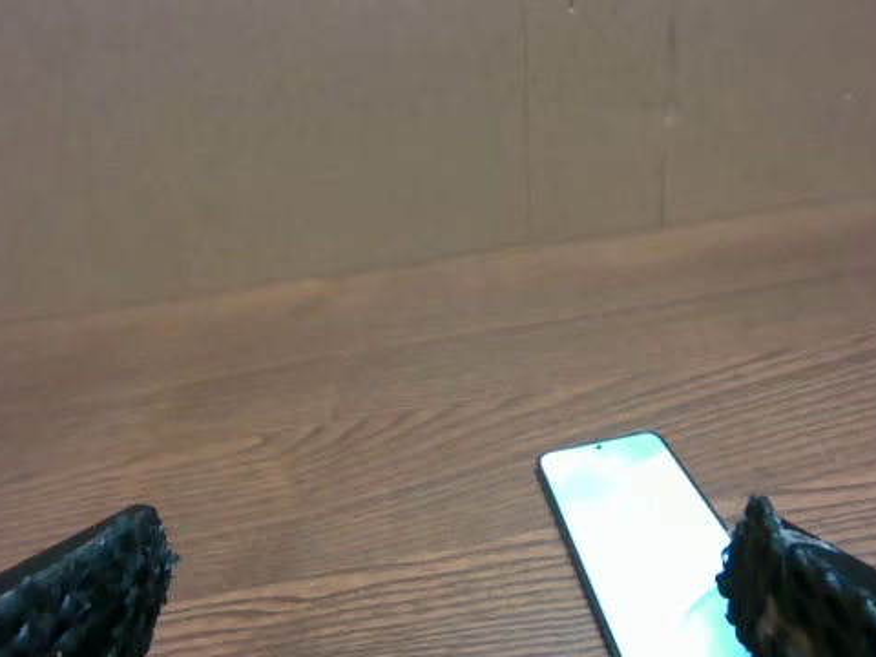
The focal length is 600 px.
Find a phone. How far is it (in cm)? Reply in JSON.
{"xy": [645, 531], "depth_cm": 29.4}
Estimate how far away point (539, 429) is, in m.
0.379
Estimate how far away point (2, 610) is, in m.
0.063
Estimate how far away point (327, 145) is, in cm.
56.9
